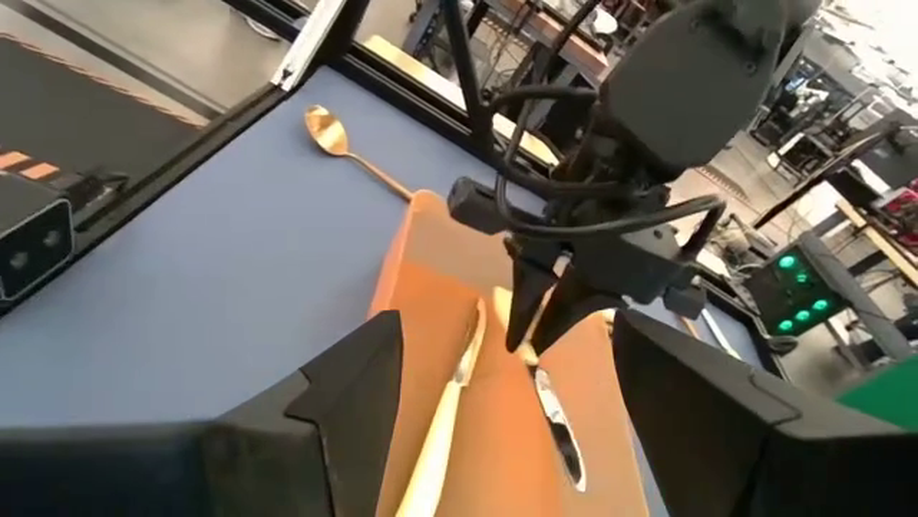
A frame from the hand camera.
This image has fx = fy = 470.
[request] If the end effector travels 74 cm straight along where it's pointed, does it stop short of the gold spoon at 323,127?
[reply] No.
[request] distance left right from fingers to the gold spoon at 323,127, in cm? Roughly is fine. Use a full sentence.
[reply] To be in line with the gold spoon at 323,127, the fingertips should slide 14 cm left.
